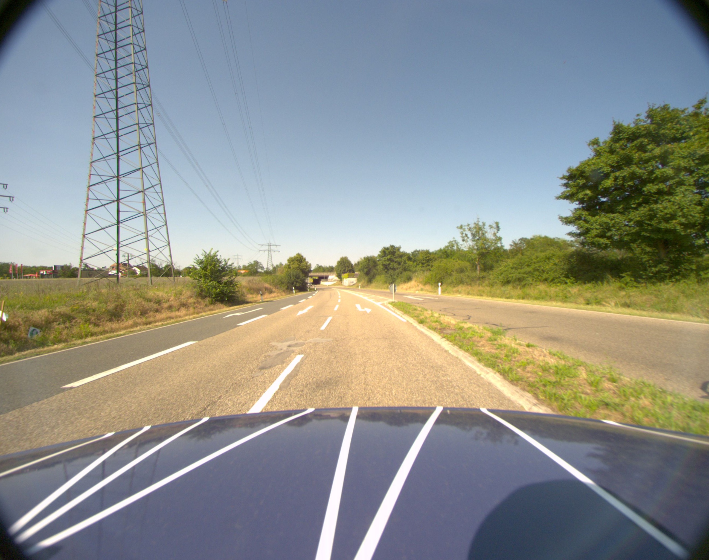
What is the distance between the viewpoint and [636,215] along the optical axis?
10.8 metres

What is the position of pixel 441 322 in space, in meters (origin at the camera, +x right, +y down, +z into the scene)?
(3.10, 1.44, 8.98)

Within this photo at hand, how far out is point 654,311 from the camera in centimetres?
1019

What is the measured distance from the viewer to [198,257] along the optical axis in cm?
1989

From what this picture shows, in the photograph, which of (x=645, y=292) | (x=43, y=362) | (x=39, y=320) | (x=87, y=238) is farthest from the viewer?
(x=87, y=238)

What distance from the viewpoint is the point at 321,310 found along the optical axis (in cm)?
1540

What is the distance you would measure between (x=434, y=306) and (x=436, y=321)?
621 centimetres

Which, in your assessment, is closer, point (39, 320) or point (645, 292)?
point (39, 320)

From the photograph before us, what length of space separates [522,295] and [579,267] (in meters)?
3.43

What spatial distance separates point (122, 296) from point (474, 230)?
26.5 meters

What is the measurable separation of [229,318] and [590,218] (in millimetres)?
19585

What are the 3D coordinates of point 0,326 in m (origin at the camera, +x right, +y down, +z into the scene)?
(-11.77, 1.45, 8.24)

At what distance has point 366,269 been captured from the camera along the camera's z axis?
2535 inches

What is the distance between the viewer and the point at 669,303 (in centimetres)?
1008

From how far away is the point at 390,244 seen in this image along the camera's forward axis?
165ft

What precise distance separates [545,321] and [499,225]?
15284mm

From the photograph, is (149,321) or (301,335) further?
(149,321)

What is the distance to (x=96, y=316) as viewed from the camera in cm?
1103

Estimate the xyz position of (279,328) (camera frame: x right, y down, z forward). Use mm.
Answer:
(-2966, 1751, 9626)

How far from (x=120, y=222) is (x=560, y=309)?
3974 cm

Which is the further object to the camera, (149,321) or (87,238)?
(87,238)

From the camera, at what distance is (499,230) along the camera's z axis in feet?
73.1

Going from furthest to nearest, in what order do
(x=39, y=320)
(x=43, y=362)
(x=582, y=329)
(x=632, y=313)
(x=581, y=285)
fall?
(x=581, y=285) → (x=632, y=313) → (x=39, y=320) → (x=582, y=329) → (x=43, y=362)
